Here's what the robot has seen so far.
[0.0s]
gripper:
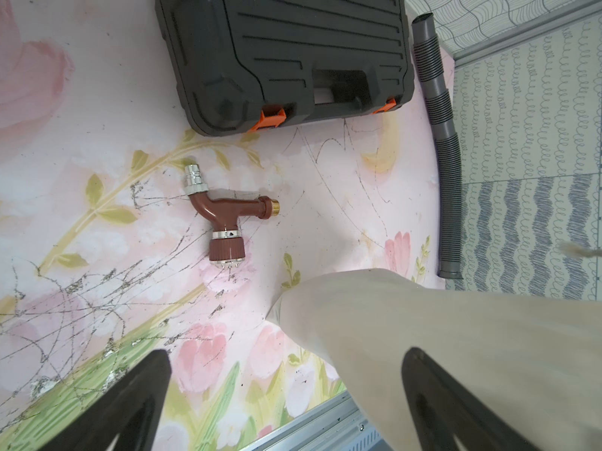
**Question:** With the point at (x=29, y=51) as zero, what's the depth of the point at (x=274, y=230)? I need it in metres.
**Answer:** Around 0.159 m, I think.

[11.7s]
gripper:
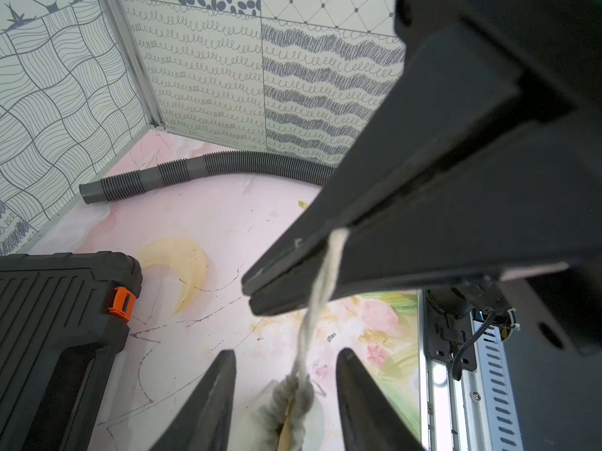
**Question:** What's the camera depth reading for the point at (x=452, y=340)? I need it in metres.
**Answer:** I'd estimate 0.412 m.

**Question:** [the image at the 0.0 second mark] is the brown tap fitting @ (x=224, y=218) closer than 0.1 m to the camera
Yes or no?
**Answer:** No.

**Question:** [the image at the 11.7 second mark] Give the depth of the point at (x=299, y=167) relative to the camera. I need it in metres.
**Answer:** 0.579 m.

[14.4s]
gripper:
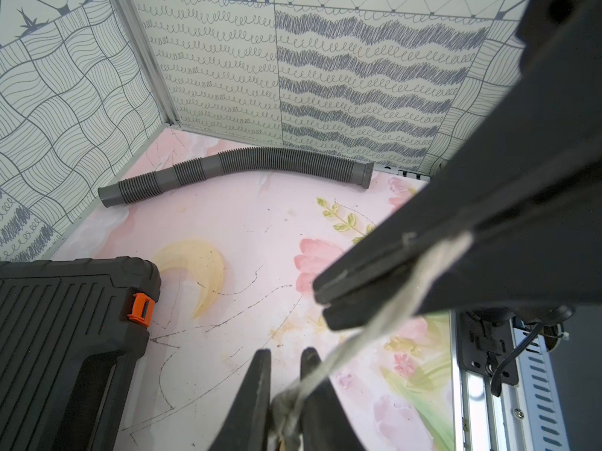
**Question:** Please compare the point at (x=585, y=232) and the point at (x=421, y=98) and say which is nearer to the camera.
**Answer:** Pretty sure it's the point at (x=585, y=232).

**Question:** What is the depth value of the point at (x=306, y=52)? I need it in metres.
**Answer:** It's about 0.498 m away.

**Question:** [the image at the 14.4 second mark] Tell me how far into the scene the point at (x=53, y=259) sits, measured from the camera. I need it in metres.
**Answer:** The camera is 0.453 m from the point at (x=53, y=259).

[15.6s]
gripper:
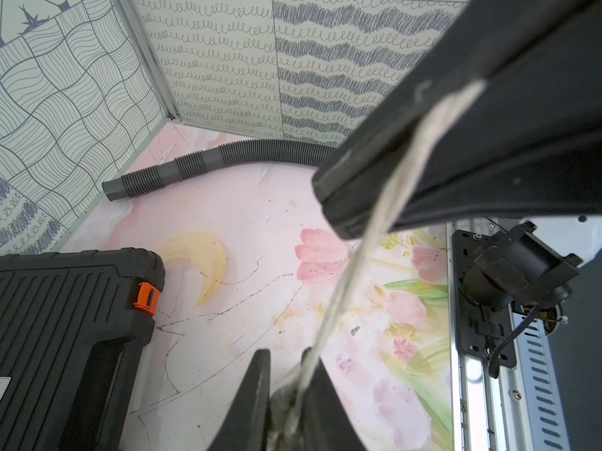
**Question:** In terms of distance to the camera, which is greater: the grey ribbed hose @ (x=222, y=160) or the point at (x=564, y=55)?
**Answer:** The grey ribbed hose @ (x=222, y=160) is further away.

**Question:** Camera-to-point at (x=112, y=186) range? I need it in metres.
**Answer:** Approximately 0.491 m.

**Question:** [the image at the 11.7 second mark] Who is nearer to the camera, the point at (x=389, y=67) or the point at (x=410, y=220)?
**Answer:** Looks like the point at (x=410, y=220).

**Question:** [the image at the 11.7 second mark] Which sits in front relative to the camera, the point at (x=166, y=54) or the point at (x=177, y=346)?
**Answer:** The point at (x=177, y=346), it seems.

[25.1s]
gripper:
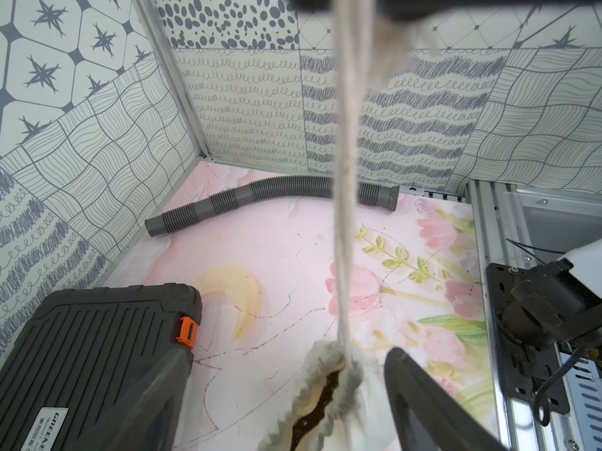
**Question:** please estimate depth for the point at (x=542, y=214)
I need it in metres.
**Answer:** The point at (x=542, y=214) sits about 0.552 m away.

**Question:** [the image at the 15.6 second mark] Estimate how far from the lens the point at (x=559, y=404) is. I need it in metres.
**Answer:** Close to 0.352 m.

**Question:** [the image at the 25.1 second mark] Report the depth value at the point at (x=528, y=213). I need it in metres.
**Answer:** 0.556 m or so.

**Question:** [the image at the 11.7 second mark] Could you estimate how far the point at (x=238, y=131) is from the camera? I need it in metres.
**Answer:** 0.696 m or so.

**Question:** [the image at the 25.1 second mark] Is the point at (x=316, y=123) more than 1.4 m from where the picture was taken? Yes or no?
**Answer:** No.

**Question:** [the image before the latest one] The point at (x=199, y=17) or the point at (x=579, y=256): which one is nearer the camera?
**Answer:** The point at (x=579, y=256) sits closer.

